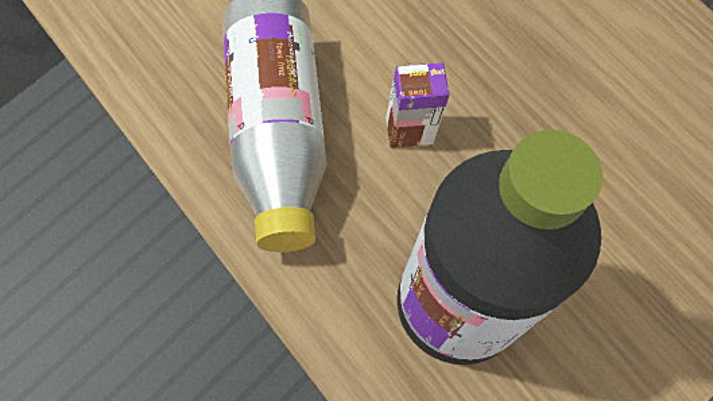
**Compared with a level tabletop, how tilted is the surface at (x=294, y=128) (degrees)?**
22°.

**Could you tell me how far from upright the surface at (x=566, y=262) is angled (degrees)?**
32°.

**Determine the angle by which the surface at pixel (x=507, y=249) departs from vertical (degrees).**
32°.

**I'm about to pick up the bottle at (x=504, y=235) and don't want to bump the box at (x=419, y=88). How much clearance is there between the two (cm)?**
6.1 cm.

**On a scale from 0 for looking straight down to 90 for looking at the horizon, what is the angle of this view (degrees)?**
24°.

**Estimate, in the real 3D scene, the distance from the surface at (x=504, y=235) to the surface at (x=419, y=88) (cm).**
13.7 cm.

